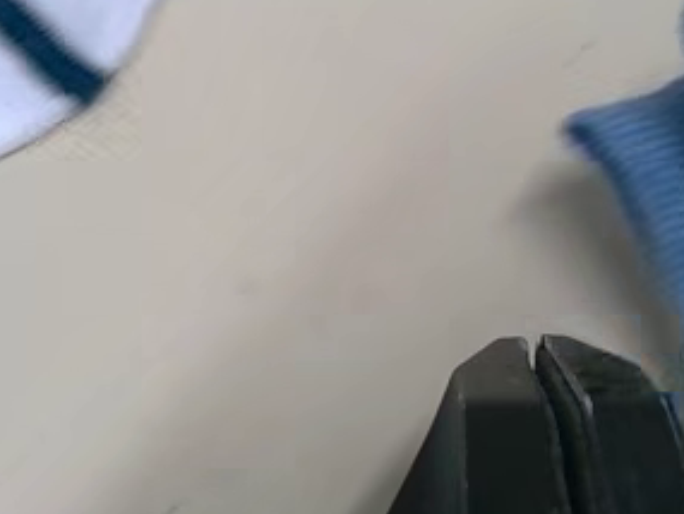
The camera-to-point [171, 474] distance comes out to 12.4 cm.
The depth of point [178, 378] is 13.2 cm.
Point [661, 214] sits 10.5 cm from the camera.
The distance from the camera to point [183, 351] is 13.5 cm.
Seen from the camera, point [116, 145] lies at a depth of 16.3 cm.
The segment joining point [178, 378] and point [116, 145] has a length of 4.9 cm.
